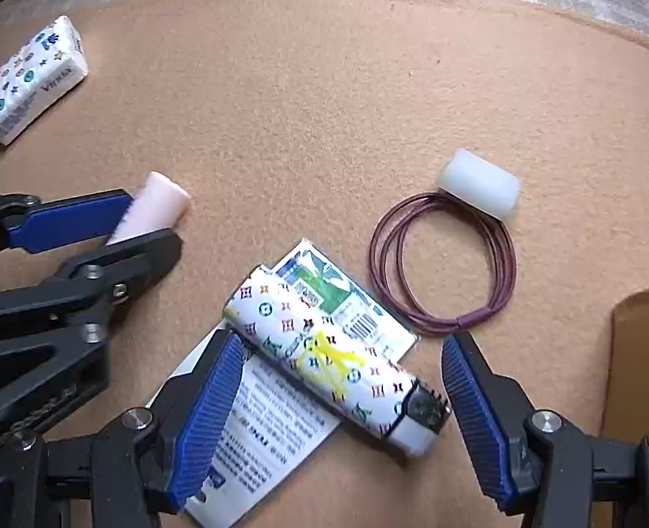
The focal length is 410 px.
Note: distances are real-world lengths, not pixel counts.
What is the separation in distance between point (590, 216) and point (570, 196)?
0.012m

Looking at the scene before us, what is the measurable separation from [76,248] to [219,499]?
5.00 inches

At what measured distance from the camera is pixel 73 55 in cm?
18.4

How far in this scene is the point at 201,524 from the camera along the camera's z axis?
5.15 inches

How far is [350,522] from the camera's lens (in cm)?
12.9

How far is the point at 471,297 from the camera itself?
0.471 ft

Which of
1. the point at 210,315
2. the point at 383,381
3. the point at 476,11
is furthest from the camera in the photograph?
the point at 476,11

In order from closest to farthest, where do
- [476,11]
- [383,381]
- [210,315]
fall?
1. [383,381]
2. [210,315]
3. [476,11]

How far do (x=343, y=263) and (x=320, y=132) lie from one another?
5.8 cm

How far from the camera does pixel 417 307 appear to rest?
5.66 inches

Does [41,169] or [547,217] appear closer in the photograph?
[547,217]

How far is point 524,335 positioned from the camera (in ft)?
0.449

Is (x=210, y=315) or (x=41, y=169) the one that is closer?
(x=210, y=315)

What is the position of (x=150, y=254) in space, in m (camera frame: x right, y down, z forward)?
(-0.065, -0.003, 0.145)

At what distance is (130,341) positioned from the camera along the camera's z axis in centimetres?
15.8

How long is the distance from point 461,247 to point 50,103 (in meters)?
0.243

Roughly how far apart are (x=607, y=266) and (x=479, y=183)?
0.211ft

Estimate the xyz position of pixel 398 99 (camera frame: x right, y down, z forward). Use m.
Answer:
(0.032, -0.071, 0.168)

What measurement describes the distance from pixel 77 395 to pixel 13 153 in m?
0.206

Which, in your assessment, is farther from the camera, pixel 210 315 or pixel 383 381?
pixel 210 315

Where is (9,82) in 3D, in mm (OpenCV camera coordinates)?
(-196, -105, 180)

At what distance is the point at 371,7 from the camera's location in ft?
0.609

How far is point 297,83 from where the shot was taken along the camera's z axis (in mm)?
178
